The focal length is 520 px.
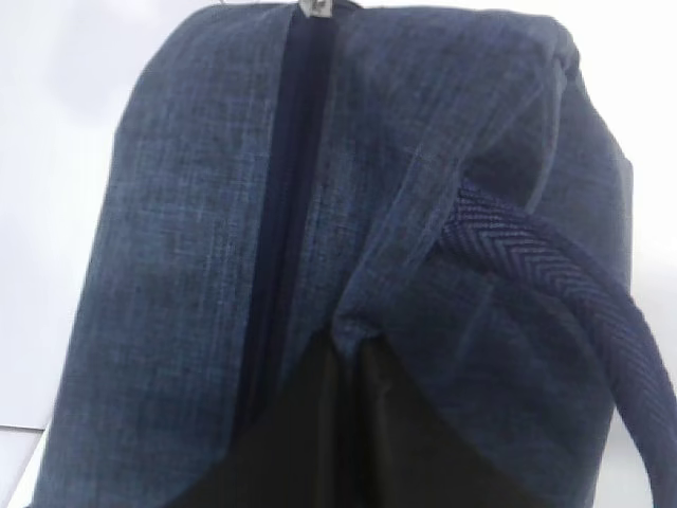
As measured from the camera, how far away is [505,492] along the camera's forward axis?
63 mm

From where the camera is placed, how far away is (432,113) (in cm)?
11.3

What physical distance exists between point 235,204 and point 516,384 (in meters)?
0.08

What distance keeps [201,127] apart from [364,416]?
0.07 m

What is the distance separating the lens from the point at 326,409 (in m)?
0.09

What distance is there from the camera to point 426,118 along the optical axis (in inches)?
4.43

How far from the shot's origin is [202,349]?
0.11m

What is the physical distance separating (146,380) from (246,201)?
0.136 feet

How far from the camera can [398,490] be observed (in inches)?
2.50

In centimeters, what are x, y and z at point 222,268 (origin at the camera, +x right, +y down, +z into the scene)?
(-2.4, 0.7, 10.8)

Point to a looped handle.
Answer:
[550, 266]

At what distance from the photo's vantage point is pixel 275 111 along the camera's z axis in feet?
0.37

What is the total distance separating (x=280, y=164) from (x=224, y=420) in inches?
2.13

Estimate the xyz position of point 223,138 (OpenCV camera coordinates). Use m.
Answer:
(-0.025, -0.021, 0.112)

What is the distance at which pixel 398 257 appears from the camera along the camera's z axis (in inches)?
4.33
